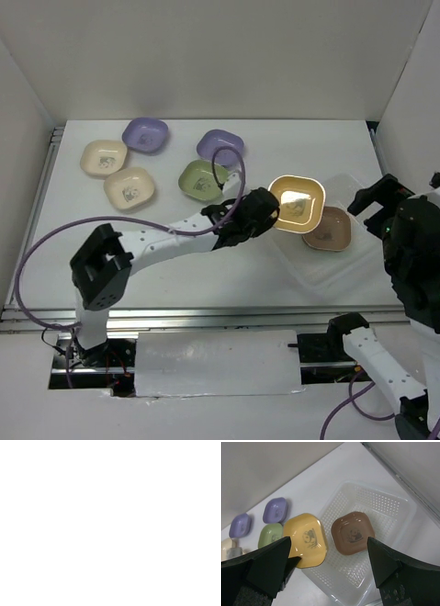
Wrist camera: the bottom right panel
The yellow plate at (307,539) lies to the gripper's left.
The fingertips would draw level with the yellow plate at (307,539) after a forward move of 0.136 meters.
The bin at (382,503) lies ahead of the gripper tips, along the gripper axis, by 0.260 meters.
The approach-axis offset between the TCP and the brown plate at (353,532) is 0.204 meters.
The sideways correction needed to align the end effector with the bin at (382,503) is 0.167 meters to the right.
